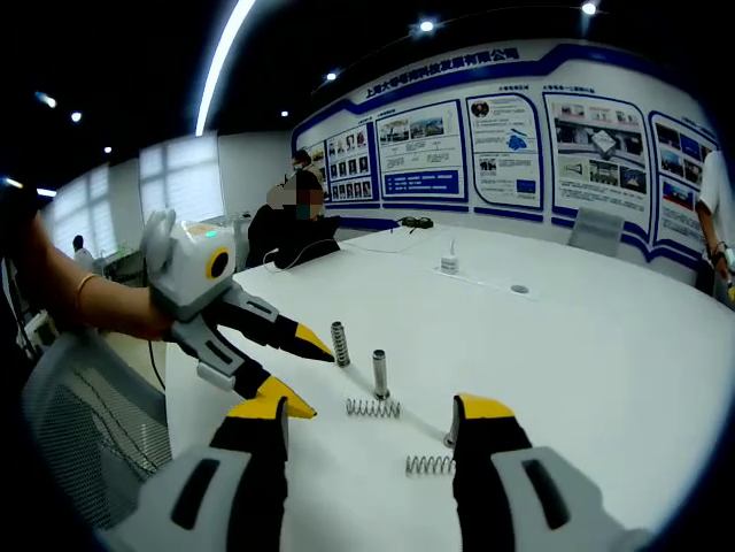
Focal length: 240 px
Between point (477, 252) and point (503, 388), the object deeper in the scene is point (477, 252).
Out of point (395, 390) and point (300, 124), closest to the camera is point (395, 390).
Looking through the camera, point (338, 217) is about 30.3 inches away.
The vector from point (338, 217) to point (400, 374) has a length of 24.4 inches.
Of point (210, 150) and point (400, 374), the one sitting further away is point (210, 150).
